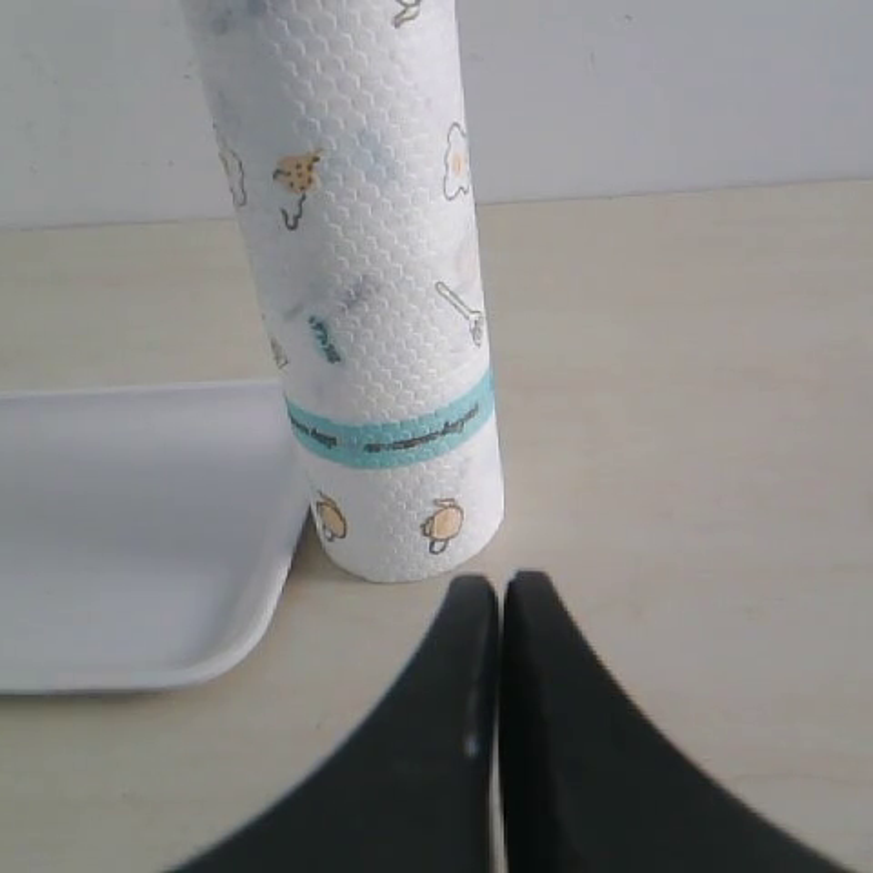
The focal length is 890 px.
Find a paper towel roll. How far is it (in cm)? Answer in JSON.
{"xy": [333, 95], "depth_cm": 25.7}
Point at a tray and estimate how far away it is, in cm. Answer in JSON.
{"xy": [115, 528], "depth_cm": 40.6}
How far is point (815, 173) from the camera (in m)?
0.650
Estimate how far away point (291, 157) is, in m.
0.268
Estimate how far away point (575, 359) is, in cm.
49.0
